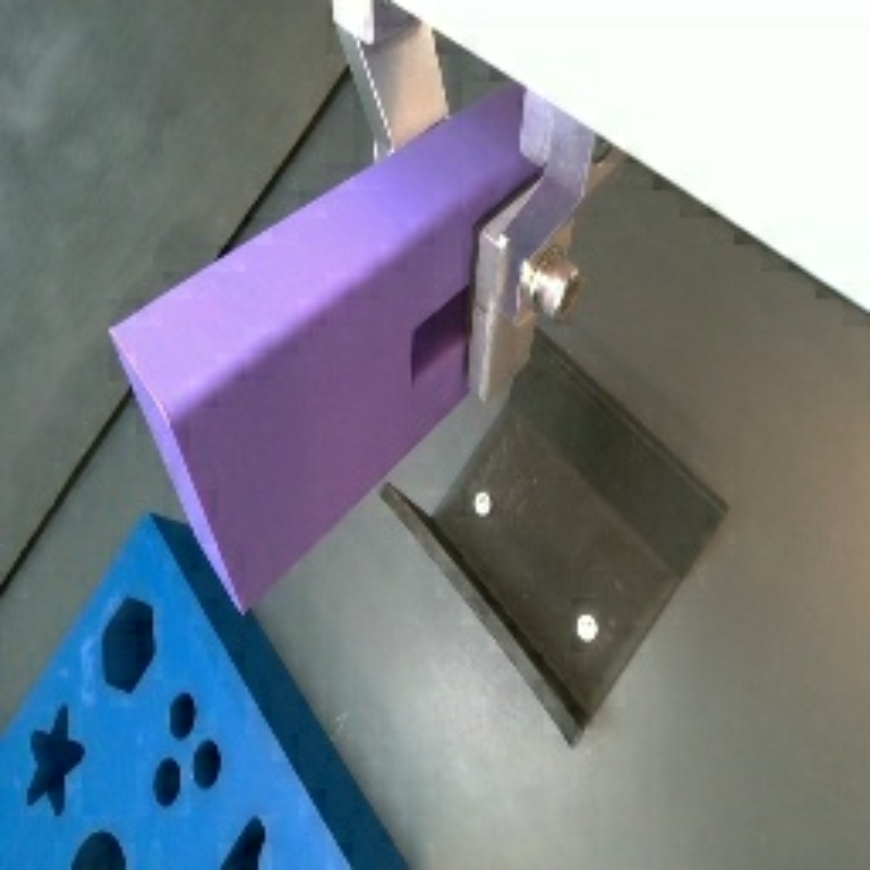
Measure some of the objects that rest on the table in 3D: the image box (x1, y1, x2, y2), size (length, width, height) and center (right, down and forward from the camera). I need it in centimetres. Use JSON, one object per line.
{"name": "black metal bracket", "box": [381, 333, 727, 744], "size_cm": [11.7, 10.5, 6.2], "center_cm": [6.2, 3.2, 27.4]}

